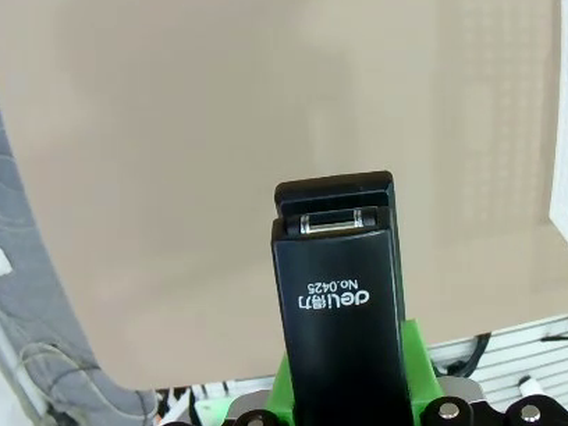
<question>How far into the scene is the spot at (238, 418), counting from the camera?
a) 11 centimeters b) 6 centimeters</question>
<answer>a</answer>
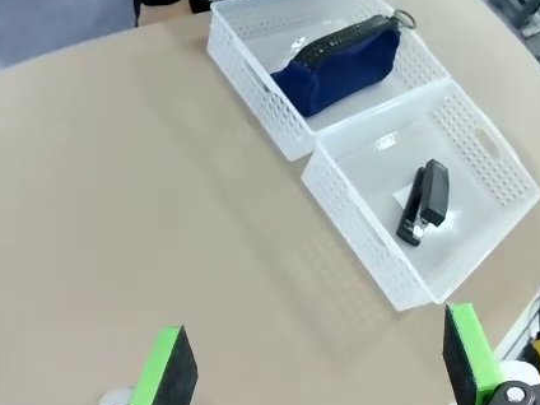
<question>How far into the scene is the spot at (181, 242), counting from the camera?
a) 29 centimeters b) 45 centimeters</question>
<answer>b</answer>
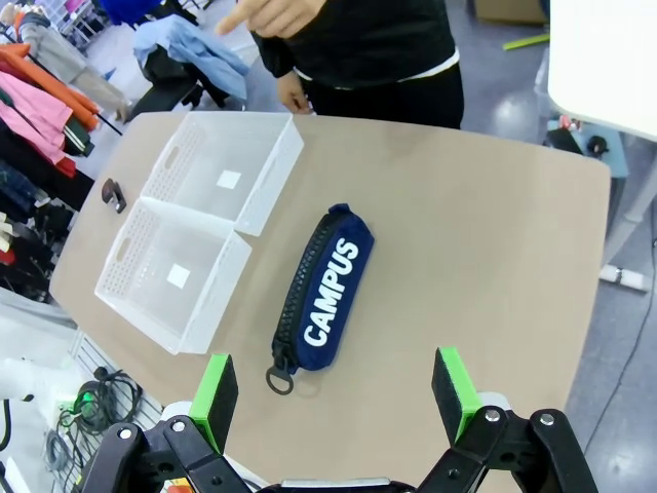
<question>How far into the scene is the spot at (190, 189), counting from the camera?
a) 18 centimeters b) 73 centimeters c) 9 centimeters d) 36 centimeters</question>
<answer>b</answer>
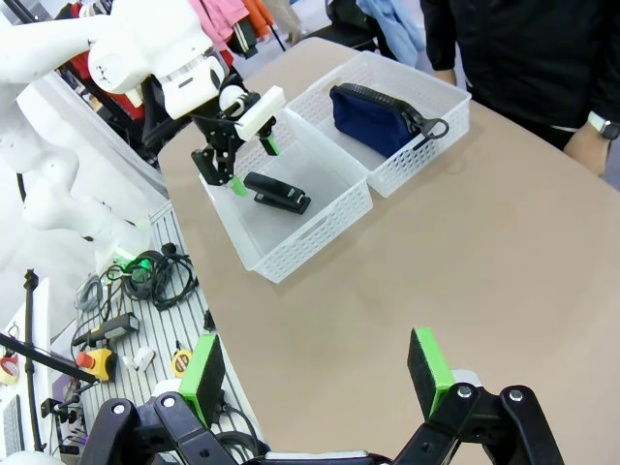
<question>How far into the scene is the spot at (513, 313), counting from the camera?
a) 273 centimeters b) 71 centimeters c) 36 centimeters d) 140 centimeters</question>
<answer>c</answer>
